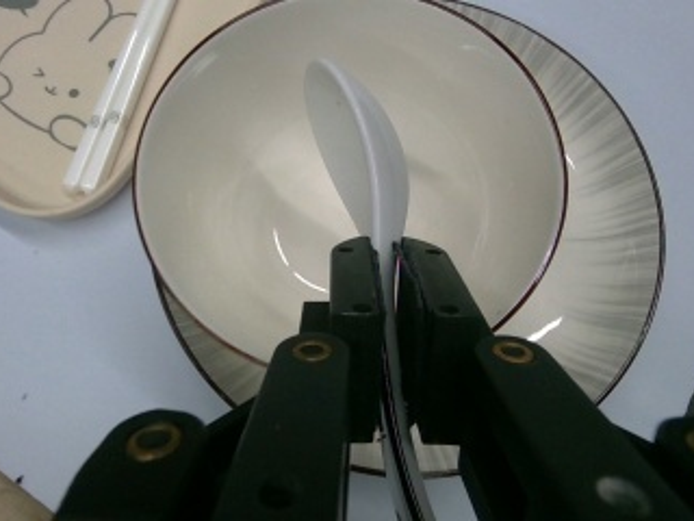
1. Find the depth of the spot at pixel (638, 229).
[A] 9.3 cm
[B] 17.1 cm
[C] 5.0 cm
B
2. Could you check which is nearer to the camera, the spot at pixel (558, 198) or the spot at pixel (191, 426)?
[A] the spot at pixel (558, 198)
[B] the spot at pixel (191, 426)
B
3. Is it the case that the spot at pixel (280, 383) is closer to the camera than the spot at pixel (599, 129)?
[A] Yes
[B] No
A
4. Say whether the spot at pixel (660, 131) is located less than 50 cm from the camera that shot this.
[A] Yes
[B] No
A
